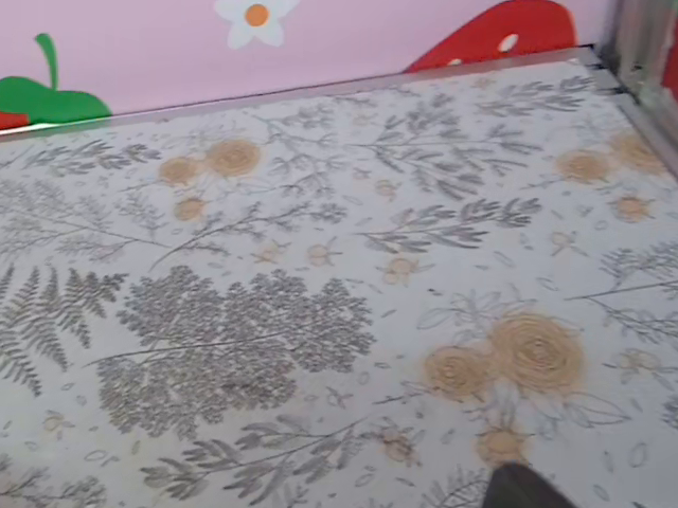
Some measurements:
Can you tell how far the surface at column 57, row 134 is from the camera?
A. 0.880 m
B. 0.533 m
B.
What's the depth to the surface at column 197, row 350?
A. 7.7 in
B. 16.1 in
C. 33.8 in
B.
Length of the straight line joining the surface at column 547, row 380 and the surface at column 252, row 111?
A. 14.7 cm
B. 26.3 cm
B.
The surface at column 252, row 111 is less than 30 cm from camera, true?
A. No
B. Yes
A.
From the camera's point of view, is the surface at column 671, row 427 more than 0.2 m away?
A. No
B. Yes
B.
